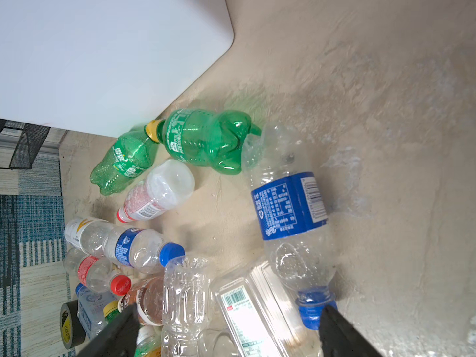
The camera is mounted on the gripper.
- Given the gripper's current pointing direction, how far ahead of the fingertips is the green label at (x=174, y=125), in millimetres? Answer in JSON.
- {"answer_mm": 191}
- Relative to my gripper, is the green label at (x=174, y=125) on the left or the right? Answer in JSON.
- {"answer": "left"}
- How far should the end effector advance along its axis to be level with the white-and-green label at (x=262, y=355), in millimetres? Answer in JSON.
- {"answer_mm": 40}
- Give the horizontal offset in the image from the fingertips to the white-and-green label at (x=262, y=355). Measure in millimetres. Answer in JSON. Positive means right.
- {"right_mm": 28}
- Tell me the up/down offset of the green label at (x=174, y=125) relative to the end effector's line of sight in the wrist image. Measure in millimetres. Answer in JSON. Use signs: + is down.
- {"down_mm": -40}
